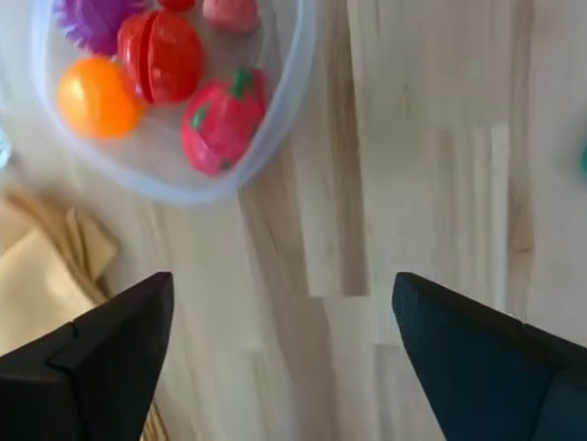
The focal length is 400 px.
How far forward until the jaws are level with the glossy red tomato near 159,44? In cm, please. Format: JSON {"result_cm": 14.7}
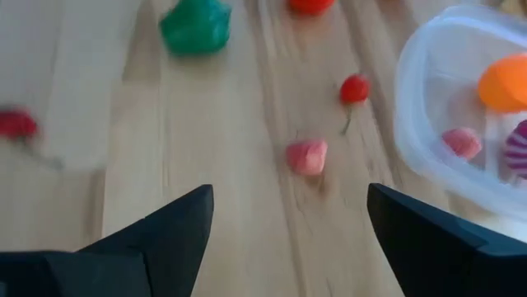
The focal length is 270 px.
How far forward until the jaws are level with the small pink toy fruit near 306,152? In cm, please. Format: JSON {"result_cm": 9.0}
